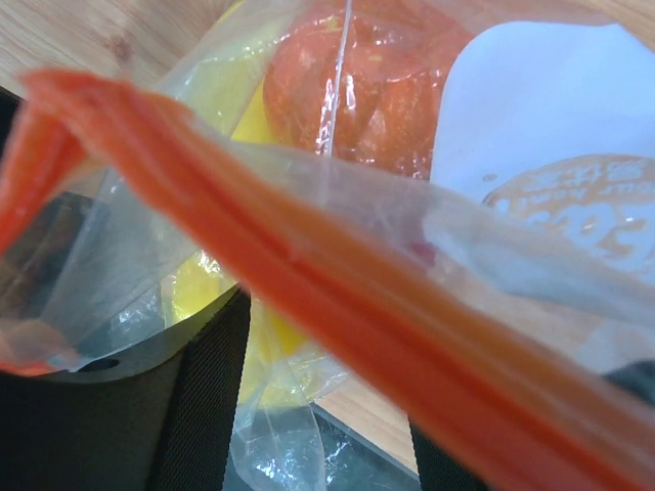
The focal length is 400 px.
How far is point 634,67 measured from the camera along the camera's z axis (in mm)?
167

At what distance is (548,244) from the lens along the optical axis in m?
0.183

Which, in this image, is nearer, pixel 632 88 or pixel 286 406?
pixel 632 88

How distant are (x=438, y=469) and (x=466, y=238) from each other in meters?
0.121

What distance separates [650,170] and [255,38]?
0.616 ft

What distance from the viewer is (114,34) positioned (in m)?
0.223

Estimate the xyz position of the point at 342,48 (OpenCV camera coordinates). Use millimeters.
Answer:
(9, -92, 185)

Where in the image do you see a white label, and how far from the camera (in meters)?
(553, 133), 0.175 meters

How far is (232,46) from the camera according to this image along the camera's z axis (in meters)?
0.193

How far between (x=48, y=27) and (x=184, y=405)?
0.848 feet

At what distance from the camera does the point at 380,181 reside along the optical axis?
0.195m

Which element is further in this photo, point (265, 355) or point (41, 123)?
point (265, 355)

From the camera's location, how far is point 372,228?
0.652 ft

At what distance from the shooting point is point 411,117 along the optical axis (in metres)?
0.185

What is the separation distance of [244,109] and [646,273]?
0.662 feet

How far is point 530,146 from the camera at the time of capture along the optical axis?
17.8 cm

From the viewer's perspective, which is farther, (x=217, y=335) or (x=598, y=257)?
(x=598, y=257)

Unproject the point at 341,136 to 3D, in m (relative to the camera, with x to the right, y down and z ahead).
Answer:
(0.009, -0.052, 0.193)

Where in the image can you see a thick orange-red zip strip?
[307, 276]
